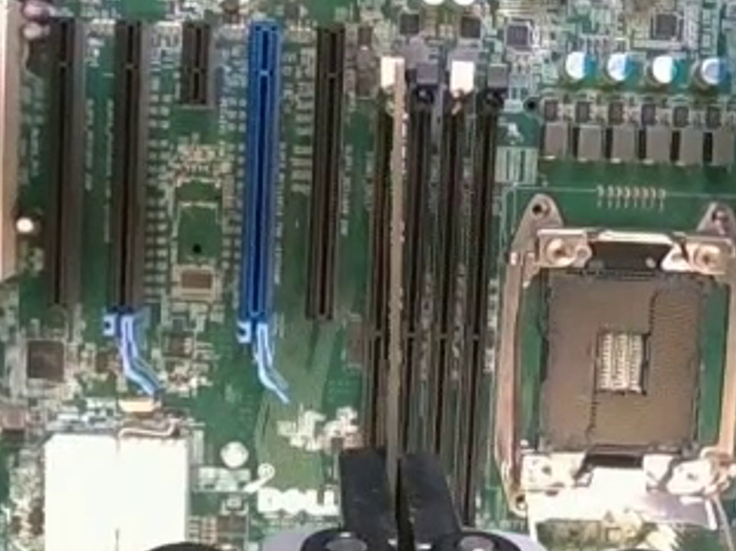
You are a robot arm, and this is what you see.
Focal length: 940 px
What's the length of the vector from the point at x=266, y=478 to the point at x=242, y=478 in m?
0.008 metres.
what is distance of the point at x=341, y=367 to the camera
(a) 0.297 metres
(b) 0.547 metres
(a)
what is distance of the point at x=190, y=95 to the camera
(a) 0.274 metres
(b) 0.562 metres
(a)
What's the spatial distance between the point at x=275, y=237 and the point at x=190, y=95?
(a) 0.051 metres
(b) 0.092 metres
(a)
Depth of the point at x=242, y=478 from the viewer?
(a) 0.299 metres
(b) 1.159 metres
(c) 0.738 metres
(d) 0.470 metres
(a)
What distance is the point at x=528, y=62 from the camera at?
(a) 0.174 metres
(b) 0.064 metres
(c) 0.105 metres
(d) 0.287 metres
(d)
In this image, is the point at x=152, y=313 over 0.6 metres away from the camera?
(a) No
(b) Yes
(a)
distance camera the point at x=275, y=237
(a) 0.166 metres
(b) 0.503 metres
(c) 0.876 metres
(d) 0.289 metres
(d)
